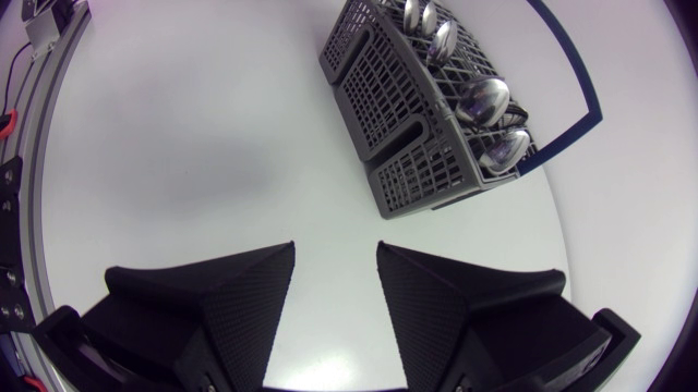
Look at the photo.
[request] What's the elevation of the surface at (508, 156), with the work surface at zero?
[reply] Its height is 5.4 inches.
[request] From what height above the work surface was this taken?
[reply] It's 8.1 inches up.
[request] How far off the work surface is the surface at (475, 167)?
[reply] It's 4.7 inches up.
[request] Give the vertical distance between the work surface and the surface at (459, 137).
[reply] It's 4.7 inches up.
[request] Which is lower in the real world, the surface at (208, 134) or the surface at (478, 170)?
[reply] It's the surface at (208, 134).
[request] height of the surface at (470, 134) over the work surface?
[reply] Its height is 4.7 inches.
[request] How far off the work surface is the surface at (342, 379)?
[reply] It's 0.0 inches up.
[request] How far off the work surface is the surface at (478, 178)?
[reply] It's 4.6 inches up.
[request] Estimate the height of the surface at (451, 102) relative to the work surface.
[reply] It's 4.7 inches up.
